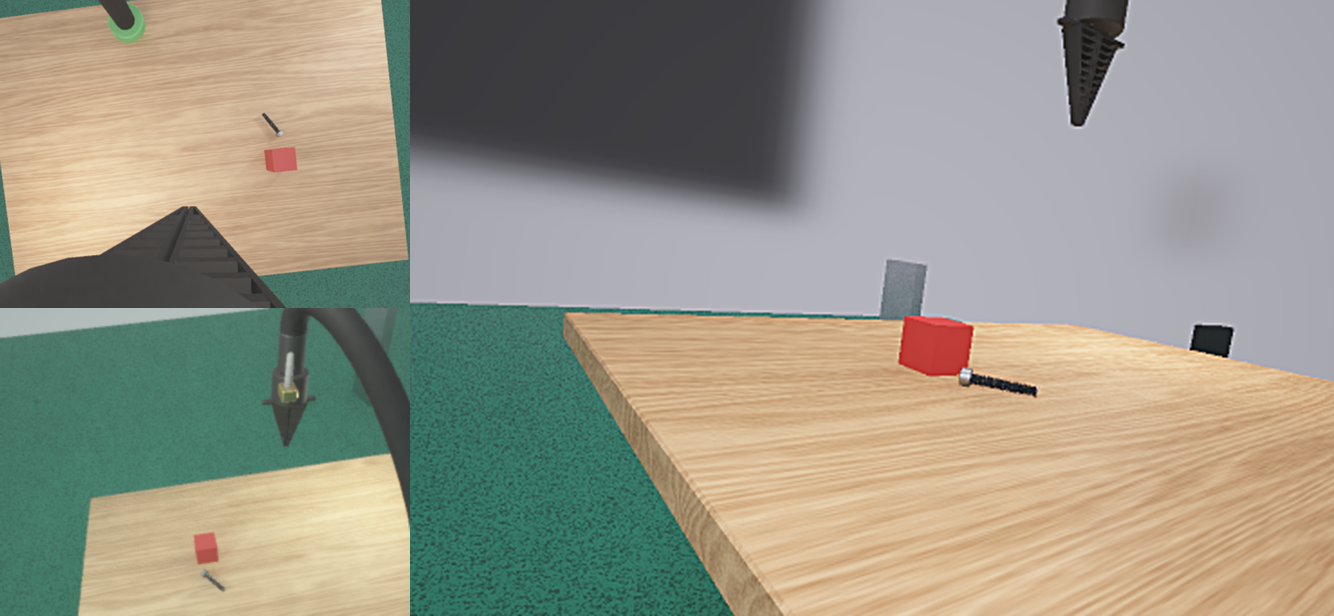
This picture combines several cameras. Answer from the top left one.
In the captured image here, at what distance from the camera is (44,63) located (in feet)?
1.479

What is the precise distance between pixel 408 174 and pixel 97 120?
178.2 cm

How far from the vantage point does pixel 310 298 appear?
114.1 cm

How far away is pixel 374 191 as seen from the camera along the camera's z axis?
17.53 inches

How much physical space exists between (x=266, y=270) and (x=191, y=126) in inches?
17.00

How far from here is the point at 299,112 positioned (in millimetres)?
445

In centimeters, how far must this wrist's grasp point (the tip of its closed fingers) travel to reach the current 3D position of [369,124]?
55.0

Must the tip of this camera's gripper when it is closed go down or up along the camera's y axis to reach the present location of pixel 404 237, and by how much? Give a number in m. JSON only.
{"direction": "down", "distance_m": 0.170}

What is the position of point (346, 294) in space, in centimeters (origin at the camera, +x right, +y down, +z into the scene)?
(95.2, 94.6, 113.8)

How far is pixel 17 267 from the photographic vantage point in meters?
0.459

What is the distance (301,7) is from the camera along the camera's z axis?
1.447ft

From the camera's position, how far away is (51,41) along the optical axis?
0.450 metres

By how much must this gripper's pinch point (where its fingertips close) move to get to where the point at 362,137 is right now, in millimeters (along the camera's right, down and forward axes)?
(429, -94, 301)

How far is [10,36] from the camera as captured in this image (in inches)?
17.75

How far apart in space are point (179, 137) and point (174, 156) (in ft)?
0.175

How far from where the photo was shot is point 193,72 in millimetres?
447

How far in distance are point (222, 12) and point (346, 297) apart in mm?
1755

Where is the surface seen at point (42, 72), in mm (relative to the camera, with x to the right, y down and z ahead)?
(-433, -219, 451)

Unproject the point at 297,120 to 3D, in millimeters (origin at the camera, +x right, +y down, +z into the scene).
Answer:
(244, -88, 445)

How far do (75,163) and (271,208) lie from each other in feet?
1.764

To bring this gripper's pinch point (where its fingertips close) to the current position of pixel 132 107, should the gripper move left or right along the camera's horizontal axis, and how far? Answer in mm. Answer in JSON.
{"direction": "left", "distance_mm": 180}

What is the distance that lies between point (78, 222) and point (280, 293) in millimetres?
1330
